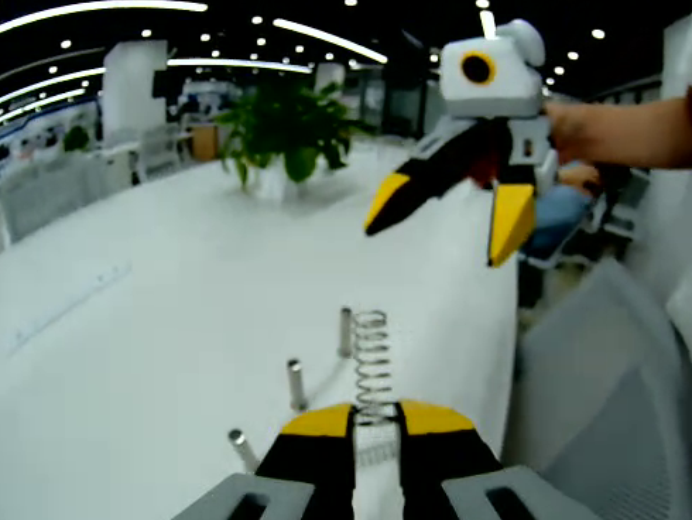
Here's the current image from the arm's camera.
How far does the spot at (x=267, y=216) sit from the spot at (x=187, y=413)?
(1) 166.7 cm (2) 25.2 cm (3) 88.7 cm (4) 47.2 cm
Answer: (4) 47.2 cm
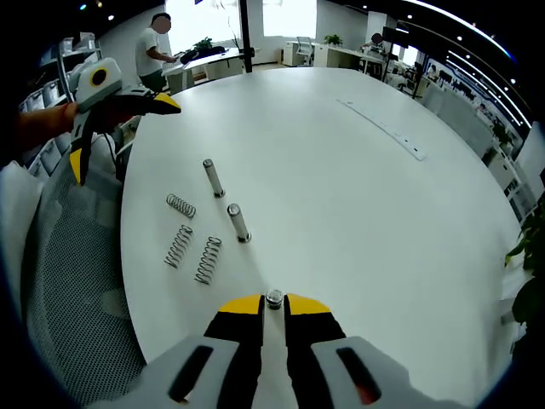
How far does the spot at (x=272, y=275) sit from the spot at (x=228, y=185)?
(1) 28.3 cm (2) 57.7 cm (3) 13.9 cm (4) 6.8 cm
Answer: (3) 13.9 cm
